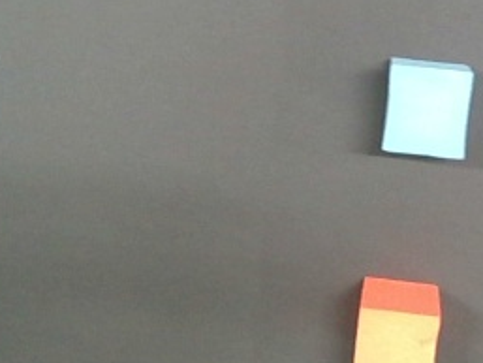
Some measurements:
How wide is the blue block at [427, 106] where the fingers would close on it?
Best guess: 6.1cm.
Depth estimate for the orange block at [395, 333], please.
Close to 55.3cm.
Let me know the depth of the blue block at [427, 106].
Roughly 50.8cm from the viewpoint.
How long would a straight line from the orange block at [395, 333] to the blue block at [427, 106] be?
Roughly 17.7cm in a straight line.
